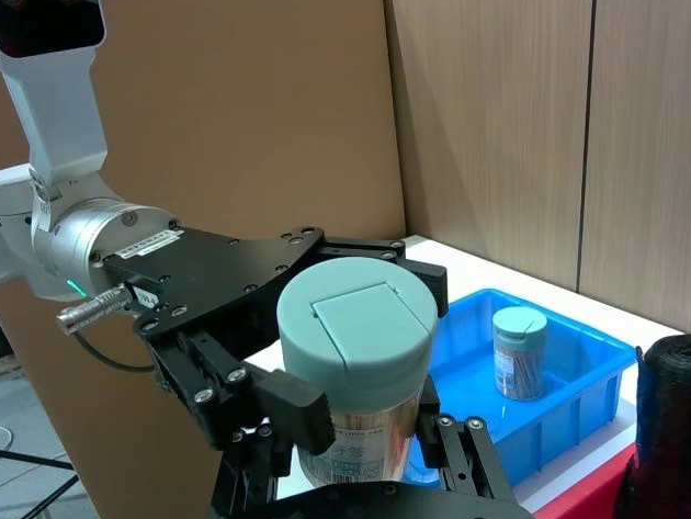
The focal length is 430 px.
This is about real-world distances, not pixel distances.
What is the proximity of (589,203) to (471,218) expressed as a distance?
223 mm

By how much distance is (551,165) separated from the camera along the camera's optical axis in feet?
1.919

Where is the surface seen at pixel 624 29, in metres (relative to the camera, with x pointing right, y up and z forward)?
(0.298, 0.246, 0.458)

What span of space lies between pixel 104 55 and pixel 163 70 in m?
0.077

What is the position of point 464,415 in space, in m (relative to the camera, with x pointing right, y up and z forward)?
(0.118, -0.154, 0.427)

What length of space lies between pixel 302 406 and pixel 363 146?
76.3 centimetres

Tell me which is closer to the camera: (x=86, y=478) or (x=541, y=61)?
(x=541, y=61)

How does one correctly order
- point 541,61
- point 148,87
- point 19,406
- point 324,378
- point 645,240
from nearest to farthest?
point 324,378
point 645,240
point 541,61
point 148,87
point 19,406

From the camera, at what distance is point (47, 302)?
60.7cm

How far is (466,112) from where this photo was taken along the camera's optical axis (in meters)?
0.684

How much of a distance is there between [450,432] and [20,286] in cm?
65.7

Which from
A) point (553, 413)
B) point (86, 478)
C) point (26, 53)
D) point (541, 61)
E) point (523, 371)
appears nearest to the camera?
point (26, 53)

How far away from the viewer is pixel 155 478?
766mm

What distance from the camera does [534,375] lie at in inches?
16.40

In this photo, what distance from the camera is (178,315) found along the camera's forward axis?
145mm

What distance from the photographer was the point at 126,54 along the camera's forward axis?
598mm

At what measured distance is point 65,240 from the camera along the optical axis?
8.52 inches

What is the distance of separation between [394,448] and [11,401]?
217.3 centimetres

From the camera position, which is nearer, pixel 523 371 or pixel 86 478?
pixel 523 371

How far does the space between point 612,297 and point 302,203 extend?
20.13 inches

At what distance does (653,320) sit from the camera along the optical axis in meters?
0.527

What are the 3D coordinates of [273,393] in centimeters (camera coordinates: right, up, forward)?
(-1.8, -3.3, 10.5)

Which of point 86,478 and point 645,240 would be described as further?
point 86,478
